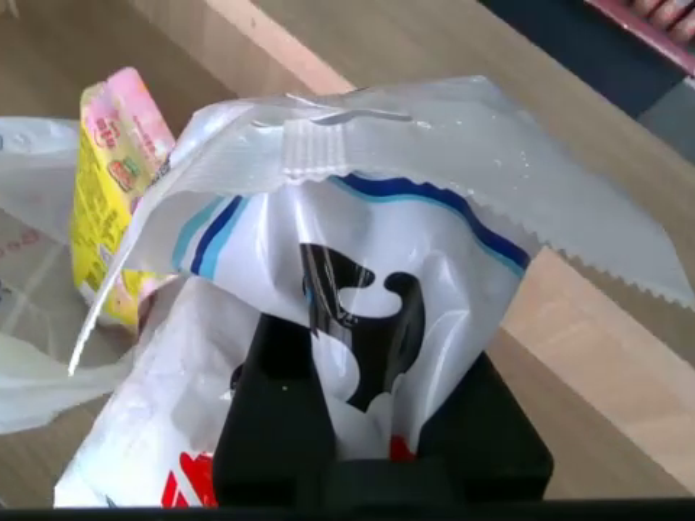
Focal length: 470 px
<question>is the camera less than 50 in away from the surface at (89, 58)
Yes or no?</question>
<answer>yes</answer>
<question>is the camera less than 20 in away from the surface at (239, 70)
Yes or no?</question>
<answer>no</answer>
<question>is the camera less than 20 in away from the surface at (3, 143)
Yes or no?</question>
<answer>yes</answer>
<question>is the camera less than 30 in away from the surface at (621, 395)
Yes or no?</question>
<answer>yes</answer>
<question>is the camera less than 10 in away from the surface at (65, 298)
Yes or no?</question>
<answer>no</answer>
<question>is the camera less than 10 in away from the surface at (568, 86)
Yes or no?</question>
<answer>no</answer>
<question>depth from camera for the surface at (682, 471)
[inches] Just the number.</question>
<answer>23.9</answer>
